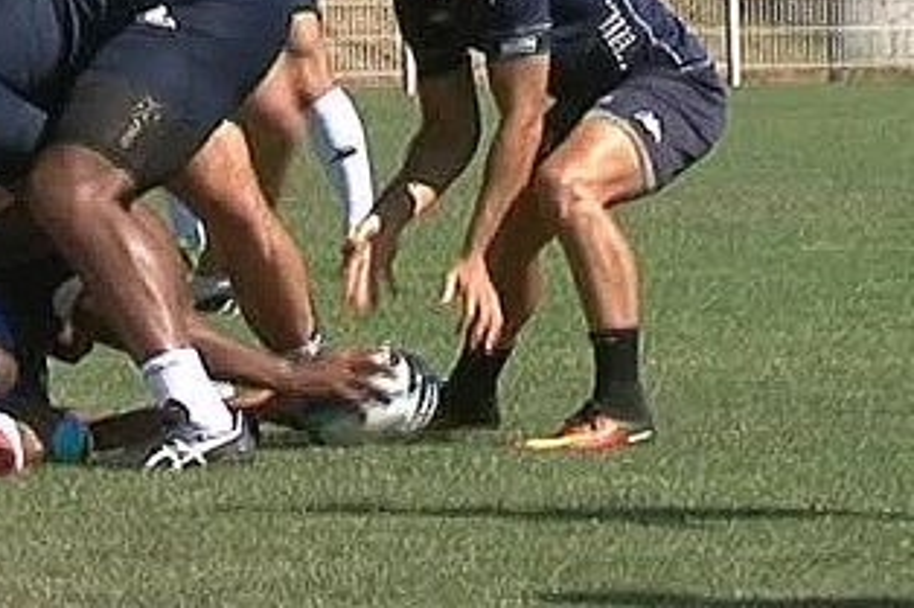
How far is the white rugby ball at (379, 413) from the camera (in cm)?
1946.9
